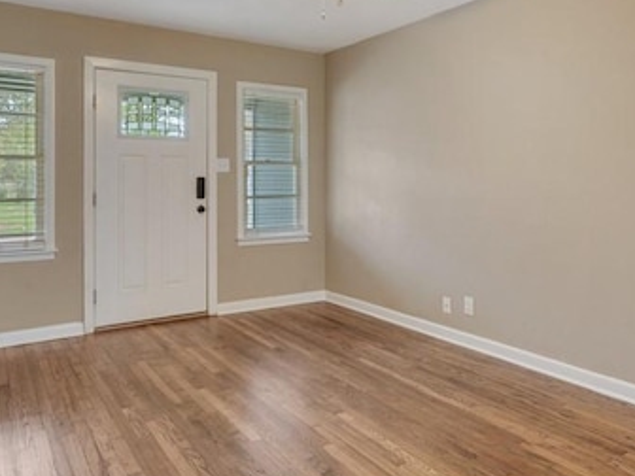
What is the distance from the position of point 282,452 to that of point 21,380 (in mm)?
1835

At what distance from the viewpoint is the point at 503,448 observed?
254cm

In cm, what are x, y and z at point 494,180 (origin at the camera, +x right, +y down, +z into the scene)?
(121, -40, 366)

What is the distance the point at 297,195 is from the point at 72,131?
6.92 feet

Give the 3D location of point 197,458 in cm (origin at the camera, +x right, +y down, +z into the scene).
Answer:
(-52, 94, 248)

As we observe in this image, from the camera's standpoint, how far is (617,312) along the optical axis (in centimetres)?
304

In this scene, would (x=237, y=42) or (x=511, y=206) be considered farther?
(x=237, y=42)

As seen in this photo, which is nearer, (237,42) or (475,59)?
(475,59)

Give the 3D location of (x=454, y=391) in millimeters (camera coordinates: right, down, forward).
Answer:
(782, 858, 3179)

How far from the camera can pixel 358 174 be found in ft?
16.2

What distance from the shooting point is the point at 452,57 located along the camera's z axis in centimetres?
386

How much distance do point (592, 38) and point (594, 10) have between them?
0.16m

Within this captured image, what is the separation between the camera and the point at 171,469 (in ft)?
7.83

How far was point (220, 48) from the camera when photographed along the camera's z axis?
15.4 feet

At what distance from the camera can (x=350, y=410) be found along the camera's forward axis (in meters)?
2.95

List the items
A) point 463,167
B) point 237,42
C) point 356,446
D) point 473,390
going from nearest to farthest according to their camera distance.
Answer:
point 356,446 < point 473,390 < point 463,167 < point 237,42

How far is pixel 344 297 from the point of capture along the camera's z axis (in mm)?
5222

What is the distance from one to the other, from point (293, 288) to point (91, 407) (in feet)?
8.30

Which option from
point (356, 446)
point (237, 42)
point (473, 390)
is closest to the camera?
point (356, 446)

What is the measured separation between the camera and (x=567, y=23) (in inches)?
121

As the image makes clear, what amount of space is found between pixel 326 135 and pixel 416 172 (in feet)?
4.45

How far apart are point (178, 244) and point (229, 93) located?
1.41 m

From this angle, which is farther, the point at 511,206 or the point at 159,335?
the point at 159,335
